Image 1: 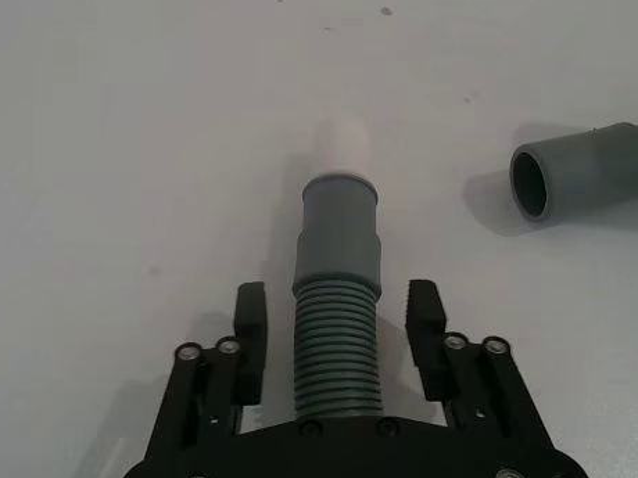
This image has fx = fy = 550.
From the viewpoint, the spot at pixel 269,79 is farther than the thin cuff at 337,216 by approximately 3 centimetres.
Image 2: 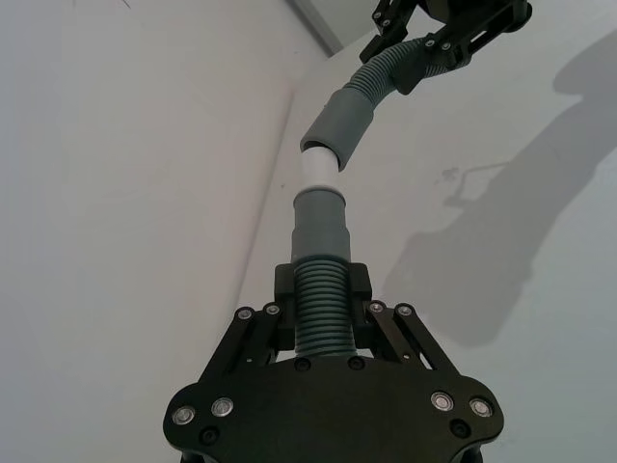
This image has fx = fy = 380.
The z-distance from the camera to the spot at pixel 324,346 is 14 centimetres.
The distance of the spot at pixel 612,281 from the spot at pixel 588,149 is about 11 centimetres.
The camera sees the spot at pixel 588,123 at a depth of 31 centimetres.
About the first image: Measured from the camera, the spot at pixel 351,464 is 9 centimetres away.
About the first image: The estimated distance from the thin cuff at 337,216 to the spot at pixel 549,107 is 11 centimetres.
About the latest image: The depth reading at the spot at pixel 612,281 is 24 centimetres.
